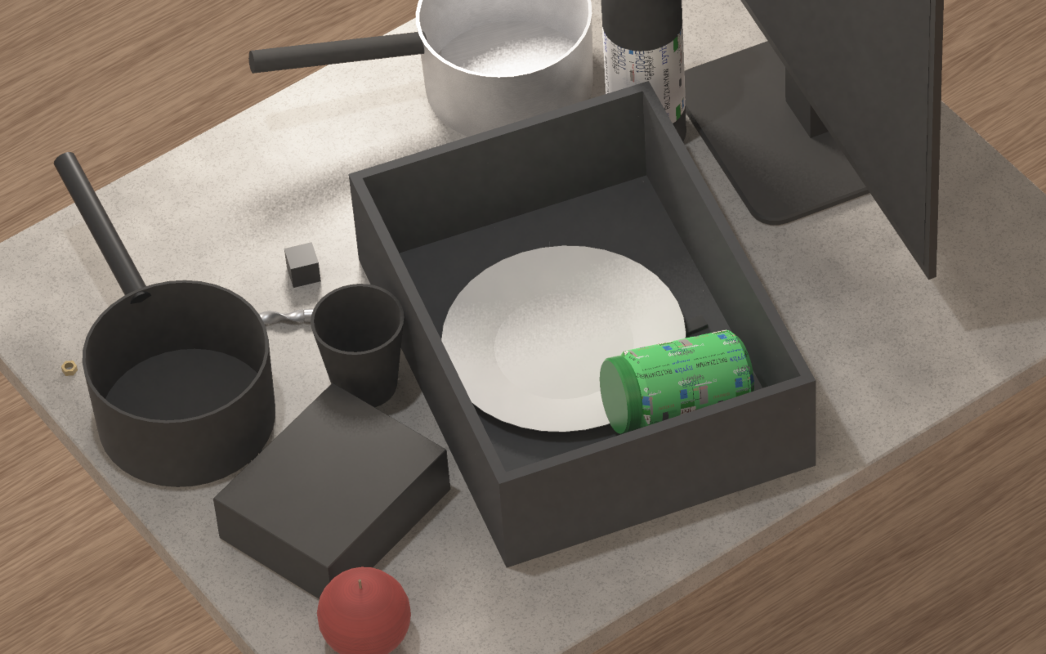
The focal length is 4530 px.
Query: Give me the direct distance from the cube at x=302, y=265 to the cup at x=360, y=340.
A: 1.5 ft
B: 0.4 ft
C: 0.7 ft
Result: B: 0.4 ft
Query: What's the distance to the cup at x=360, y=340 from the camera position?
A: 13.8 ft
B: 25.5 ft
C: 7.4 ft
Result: A: 13.8 ft
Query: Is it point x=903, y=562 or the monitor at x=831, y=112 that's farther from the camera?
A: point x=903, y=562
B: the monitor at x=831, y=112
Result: A: point x=903, y=562
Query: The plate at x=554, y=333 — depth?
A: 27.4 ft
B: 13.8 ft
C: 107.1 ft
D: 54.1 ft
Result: B: 13.8 ft
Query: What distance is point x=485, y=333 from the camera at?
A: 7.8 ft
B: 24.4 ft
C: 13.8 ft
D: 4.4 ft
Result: C: 13.8 ft
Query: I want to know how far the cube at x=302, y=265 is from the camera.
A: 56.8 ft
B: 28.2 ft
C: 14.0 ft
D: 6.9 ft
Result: C: 14.0 ft
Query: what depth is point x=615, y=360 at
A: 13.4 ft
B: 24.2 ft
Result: A: 13.4 ft
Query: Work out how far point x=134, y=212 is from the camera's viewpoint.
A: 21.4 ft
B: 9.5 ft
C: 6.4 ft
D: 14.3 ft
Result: D: 14.3 ft
